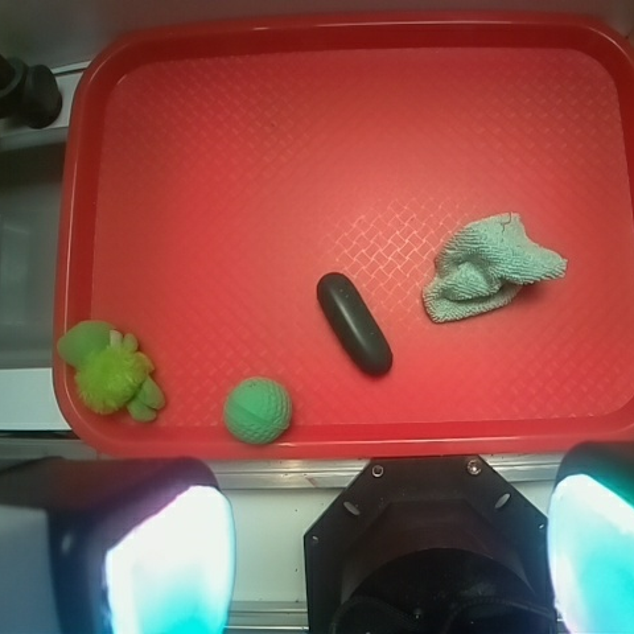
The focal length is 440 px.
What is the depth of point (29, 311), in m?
0.289
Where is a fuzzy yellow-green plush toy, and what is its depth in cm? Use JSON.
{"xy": [111, 370], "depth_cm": 25.6}
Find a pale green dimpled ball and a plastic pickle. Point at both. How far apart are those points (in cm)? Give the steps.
Pale green dimpled ball: at (256, 408), depth ≈ 25.1 cm
Plastic pickle: at (353, 324), depth ≈ 26.4 cm
Offset in the image plane ≈ 7.4 cm
Depth offset = 26.4 − 25.1 = 1.3 cm
Distance = √(offset in the image plane² + depth offset²) = √(7.4² + 1.3²) = 7.5 cm
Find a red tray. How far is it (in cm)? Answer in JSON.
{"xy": [373, 78], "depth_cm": 29.4}
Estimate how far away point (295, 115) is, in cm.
29.3
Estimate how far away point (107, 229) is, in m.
0.288
